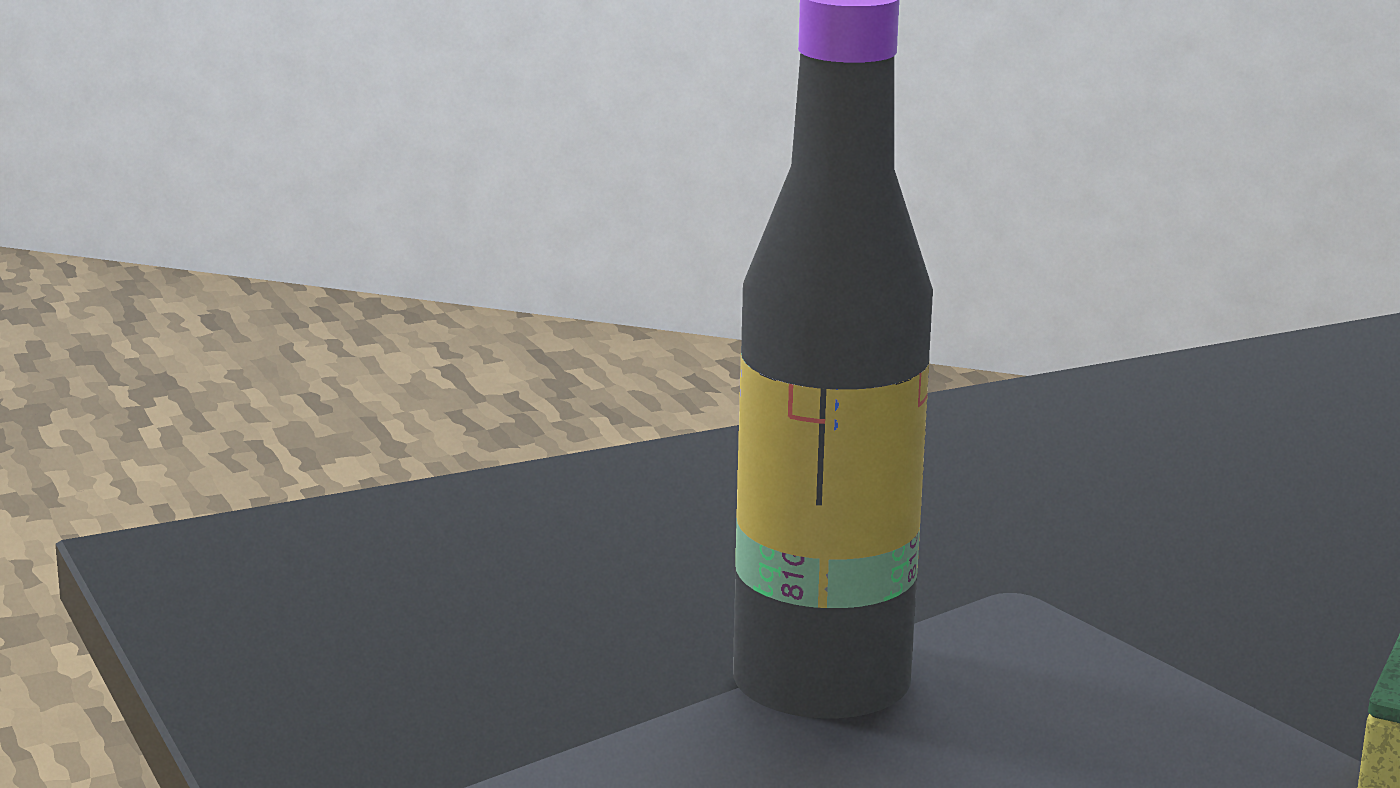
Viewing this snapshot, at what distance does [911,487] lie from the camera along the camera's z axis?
0.774m

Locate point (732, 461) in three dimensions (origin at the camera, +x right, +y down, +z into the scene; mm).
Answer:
(13, 28, 993)

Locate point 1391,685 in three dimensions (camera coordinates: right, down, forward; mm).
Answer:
(209, 88, 734)

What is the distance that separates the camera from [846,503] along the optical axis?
762 mm

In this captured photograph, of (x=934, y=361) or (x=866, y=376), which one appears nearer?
(x=866, y=376)

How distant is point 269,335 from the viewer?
351.9 centimetres

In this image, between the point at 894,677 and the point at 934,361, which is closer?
the point at 894,677

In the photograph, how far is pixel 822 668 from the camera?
78.3 centimetres

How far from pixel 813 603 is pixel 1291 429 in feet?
1.123

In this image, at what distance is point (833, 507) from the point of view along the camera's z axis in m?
0.762

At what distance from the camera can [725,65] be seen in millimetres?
3397

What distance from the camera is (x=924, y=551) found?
916 millimetres

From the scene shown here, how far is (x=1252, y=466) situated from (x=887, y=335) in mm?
308

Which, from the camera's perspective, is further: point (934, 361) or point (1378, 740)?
point (934, 361)

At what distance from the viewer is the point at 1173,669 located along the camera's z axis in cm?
82.6

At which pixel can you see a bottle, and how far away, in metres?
(833,393), 0.748 metres

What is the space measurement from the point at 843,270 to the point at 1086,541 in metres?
0.235

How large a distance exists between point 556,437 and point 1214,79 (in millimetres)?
985
